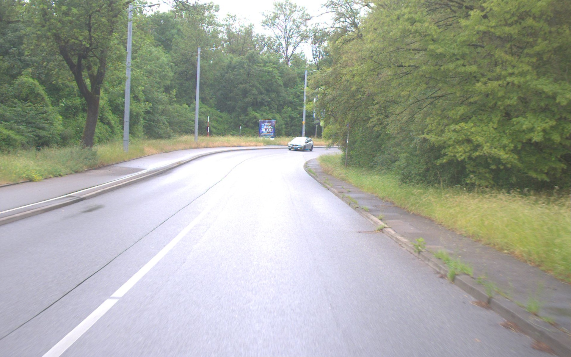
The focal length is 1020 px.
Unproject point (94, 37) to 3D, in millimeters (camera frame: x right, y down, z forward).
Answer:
(-8085, -5823, 43485)

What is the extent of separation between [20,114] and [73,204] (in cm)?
3226

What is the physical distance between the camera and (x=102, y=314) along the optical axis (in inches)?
385

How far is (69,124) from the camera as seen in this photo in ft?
201

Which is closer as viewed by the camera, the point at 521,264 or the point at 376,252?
the point at 521,264

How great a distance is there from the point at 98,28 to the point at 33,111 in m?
15.1

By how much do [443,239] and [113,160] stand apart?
3321 centimetres

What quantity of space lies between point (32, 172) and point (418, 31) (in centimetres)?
1508

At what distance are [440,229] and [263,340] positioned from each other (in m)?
12.4

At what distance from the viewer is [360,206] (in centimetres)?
2851

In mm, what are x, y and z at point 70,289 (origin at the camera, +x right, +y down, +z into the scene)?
(-2369, 1260, 11323)

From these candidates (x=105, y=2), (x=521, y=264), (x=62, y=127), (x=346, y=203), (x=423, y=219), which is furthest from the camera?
(x=62, y=127)

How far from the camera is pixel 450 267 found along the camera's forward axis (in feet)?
45.2

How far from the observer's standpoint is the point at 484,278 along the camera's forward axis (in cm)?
1257

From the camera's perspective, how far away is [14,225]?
778 inches

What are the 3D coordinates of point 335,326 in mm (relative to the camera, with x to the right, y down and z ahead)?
(481, 1403, 9473)

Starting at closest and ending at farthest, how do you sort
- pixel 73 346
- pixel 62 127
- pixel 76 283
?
pixel 73 346
pixel 76 283
pixel 62 127

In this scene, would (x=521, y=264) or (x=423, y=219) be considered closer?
(x=521, y=264)

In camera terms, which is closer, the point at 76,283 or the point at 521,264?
the point at 76,283

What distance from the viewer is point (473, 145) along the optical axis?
24072mm

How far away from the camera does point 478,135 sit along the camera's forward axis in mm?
23872

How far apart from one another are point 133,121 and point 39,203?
36892mm

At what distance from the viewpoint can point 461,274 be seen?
12.7m
